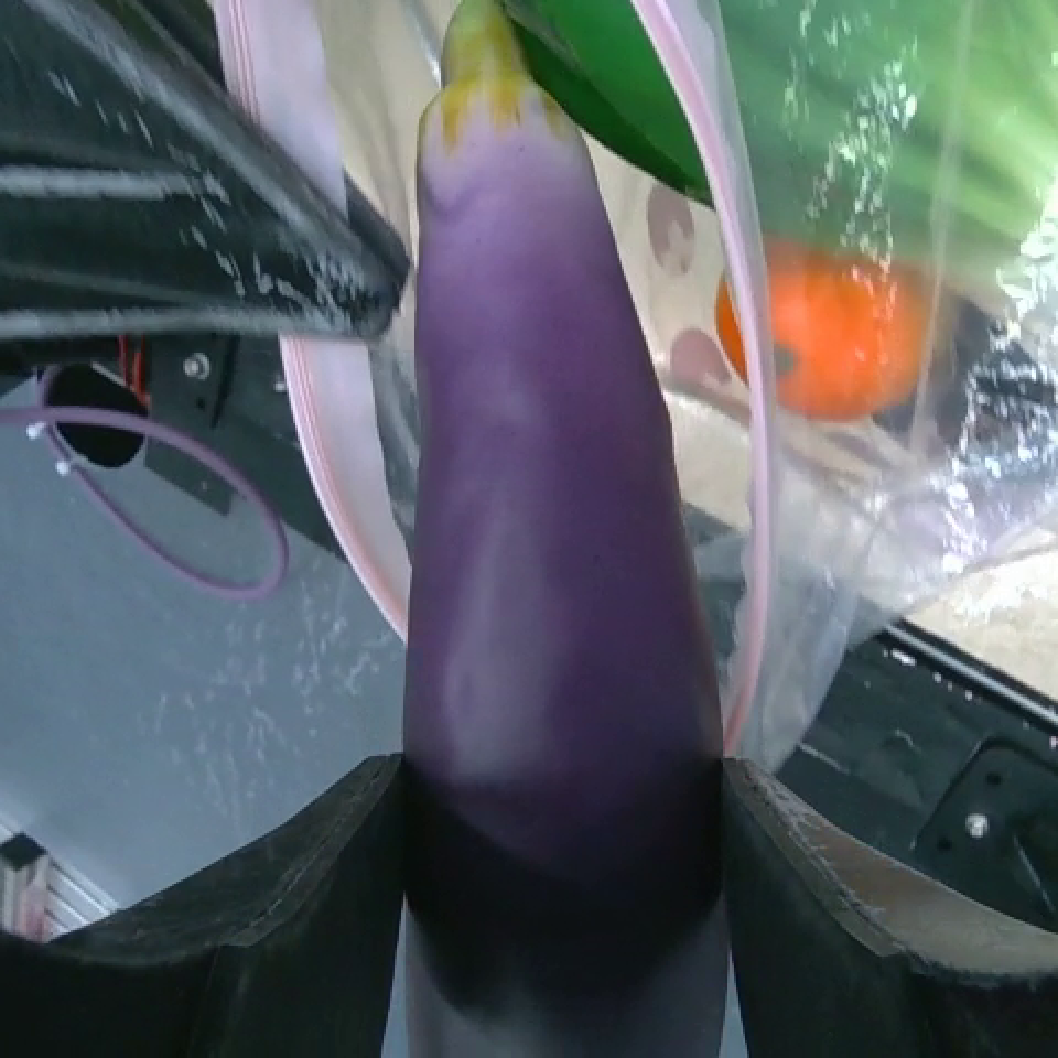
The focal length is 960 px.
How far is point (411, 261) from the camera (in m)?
0.16
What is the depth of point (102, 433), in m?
0.56
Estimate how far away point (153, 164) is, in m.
0.13
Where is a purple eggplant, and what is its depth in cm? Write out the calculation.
Position in the image: (560, 710)
Edges: (418, 529), (682, 525)
Size in the image = √((682 - 418)² + (529 - 525)²) = 264 px
Physical size ≈ 3.9 cm
Distance = focal length × physical size / size in the image = 960 × 3.9 / 264 = 14.2 cm
